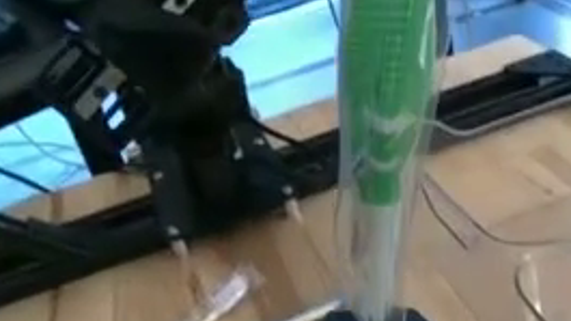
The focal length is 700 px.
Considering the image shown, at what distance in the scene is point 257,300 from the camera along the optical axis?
0.53 meters

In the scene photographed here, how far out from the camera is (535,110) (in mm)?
669

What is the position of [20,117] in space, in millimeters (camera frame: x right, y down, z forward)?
(-339, -54, 916)

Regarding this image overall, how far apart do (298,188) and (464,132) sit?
0.17m

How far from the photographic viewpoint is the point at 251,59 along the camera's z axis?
10.638ft

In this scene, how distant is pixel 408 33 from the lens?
3.50 inches

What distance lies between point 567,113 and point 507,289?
25.8 cm

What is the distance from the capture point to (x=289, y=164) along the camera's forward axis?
2.186ft

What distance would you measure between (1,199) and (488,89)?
53.9 centimetres

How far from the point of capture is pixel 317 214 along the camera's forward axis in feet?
2.02

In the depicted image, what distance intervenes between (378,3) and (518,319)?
411 mm

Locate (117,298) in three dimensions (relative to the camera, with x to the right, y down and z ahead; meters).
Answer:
(-0.138, 0.115, 0.576)

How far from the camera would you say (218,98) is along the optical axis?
0.58 metres

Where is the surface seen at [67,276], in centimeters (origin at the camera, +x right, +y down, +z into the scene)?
(-18.9, 10.2, 61.0)

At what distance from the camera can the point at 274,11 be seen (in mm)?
3626

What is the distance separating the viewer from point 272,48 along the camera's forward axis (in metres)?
3.29

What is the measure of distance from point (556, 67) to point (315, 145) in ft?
0.87

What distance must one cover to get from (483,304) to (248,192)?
23.6cm
